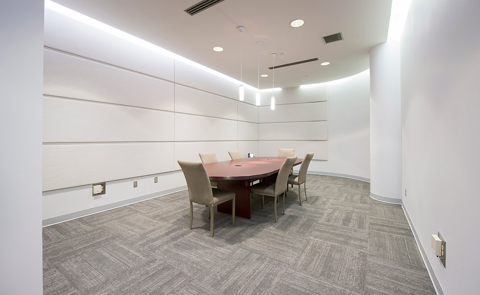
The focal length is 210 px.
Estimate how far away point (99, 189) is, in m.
3.412
